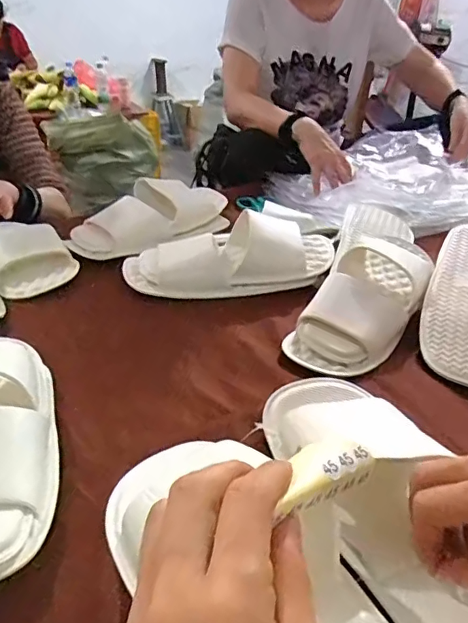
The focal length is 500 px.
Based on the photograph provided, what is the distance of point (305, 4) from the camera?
1.110 m

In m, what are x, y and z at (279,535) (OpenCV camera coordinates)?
(0.019, 0.091, 0.205)

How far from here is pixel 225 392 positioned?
45.7 centimetres

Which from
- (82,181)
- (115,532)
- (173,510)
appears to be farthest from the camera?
(82,181)

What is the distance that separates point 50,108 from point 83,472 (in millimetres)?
2369

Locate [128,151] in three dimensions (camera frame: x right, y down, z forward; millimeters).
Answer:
(-427, -646, 2027)

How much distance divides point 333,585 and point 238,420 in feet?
0.523

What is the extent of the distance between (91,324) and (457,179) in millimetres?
734

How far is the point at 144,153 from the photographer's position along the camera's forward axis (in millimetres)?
2077

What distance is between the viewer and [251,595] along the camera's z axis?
0.156m

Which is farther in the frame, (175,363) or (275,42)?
(275,42)

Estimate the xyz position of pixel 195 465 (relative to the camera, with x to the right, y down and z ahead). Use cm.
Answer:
(-2.6, 10.4, 33.7)

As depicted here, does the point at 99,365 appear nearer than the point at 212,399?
No

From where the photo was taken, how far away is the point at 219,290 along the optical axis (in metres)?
0.619

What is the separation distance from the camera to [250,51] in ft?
3.548

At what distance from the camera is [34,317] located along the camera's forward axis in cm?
56.7

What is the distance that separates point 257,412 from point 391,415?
108 mm

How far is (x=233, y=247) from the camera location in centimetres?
66.8

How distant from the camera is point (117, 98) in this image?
247.4 cm

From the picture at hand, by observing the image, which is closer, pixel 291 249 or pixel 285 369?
pixel 285 369

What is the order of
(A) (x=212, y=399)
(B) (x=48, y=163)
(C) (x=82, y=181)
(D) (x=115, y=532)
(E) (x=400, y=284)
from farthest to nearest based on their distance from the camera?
(C) (x=82, y=181) > (B) (x=48, y=163) > (E) (x=400, y=284) > (A) (x=212, y=399) > (D) (x=115, y=532)

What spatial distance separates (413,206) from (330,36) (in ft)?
2.010

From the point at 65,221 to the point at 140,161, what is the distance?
122.0cm
